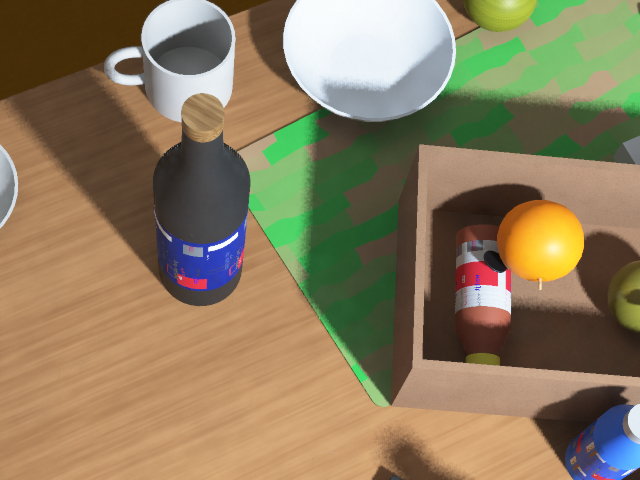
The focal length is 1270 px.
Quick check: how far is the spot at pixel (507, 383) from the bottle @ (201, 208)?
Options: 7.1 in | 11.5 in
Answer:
11.5 in
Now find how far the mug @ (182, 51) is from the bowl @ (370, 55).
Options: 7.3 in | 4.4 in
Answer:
7.3 in
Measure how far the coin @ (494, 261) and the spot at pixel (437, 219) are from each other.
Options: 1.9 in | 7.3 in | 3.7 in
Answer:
3.7 in
